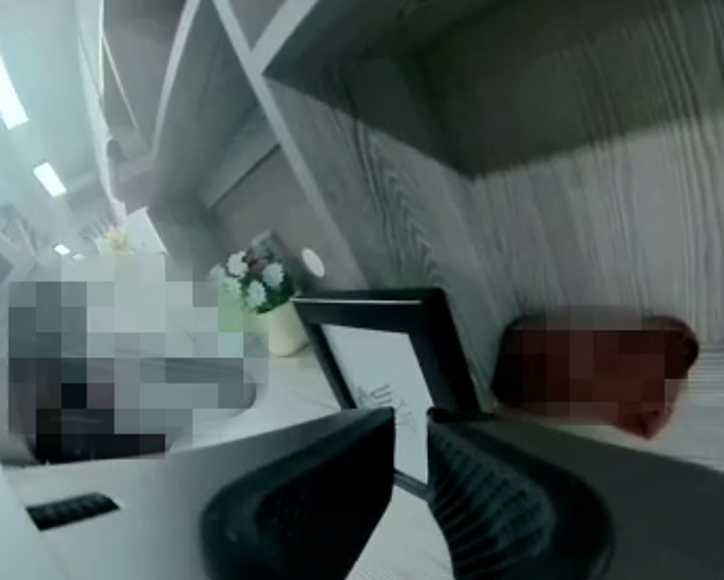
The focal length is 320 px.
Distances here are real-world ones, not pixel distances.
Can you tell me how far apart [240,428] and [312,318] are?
11.40 inches

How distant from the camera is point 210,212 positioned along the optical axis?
2.243 ft

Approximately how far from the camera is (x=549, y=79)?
0.148 meters

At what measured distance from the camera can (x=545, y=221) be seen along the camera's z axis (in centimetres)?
20.5

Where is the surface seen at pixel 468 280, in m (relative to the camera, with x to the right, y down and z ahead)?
(0.076, -0.006, 0.220)

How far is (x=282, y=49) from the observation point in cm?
11.2

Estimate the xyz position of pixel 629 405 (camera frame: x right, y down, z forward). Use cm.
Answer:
(16.4, 7.9, 15.6)

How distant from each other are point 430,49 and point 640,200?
0.178 meters

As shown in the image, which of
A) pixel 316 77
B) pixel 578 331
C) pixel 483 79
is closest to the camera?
pixel 316 77

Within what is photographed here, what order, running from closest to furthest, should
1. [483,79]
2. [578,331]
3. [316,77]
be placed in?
[316,77]
[483,79]
[578,331]

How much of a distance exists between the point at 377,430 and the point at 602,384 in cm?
17.0

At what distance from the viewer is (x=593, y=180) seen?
0.542 ft

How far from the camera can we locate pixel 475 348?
223 mm

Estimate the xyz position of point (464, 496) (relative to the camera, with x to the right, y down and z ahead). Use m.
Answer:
(0.028, 0.060, 0.082)

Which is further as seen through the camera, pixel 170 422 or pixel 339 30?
pixel 170 422

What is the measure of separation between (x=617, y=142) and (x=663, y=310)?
0.129 m

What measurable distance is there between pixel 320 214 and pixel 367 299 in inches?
1.89

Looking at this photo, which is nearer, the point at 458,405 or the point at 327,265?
the point at 458,405

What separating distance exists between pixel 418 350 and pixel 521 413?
5.80 inches

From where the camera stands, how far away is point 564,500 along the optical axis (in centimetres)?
5.0

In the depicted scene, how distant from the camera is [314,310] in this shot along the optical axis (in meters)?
0.192

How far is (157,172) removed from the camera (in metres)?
0.402

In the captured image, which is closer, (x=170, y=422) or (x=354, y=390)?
(x=170, y=422)
